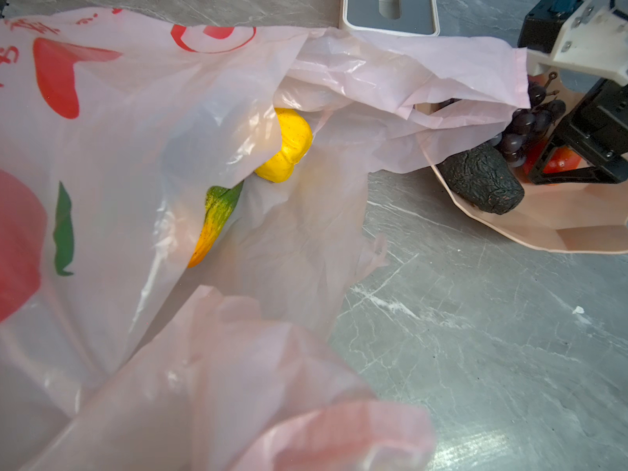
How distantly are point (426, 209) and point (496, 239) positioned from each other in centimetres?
8.2

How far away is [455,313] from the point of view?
264 millimetres

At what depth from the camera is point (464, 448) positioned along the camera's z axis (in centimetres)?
22.6

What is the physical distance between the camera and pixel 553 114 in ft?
0.87

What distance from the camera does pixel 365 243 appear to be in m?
0.28

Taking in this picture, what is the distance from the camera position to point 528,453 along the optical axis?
0.750 ft

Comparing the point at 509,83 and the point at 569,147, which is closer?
the point at 509,83

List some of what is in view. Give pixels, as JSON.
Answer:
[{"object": "plastic bag", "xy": [112, 142]}]

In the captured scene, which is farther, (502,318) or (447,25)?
(447,25)

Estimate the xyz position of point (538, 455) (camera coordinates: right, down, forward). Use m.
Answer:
(0.191, 0.176, 0.228)

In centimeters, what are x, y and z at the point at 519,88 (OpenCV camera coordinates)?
(14.0, -9.4, 17.9)

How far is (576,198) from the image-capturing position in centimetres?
29.8

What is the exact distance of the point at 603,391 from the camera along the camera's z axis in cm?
25.0

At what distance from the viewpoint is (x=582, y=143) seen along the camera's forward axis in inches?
9.22

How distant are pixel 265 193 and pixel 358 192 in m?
0.10

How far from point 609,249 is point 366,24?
0.34 m

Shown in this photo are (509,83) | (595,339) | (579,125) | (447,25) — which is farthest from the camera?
(447,25)

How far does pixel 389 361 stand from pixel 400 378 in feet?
0.05
